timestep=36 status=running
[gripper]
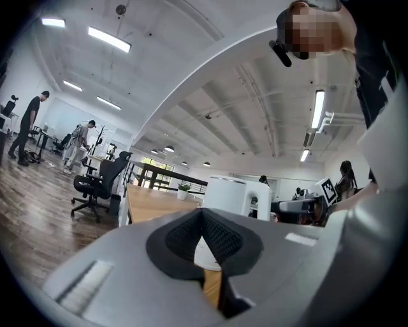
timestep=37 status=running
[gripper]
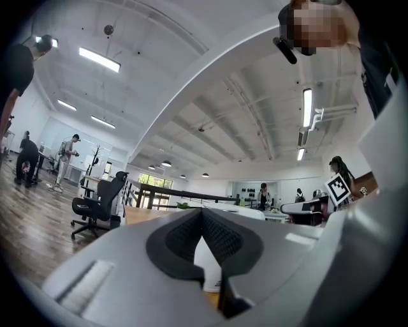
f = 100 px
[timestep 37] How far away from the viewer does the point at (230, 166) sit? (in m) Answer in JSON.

{"result_m": 7.27}

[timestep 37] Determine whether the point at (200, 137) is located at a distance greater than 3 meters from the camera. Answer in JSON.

{"result": true}

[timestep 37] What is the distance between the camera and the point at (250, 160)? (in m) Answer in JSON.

{"result_m": 6.51}

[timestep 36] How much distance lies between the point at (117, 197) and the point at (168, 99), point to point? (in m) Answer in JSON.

{"result_m": 2.04}

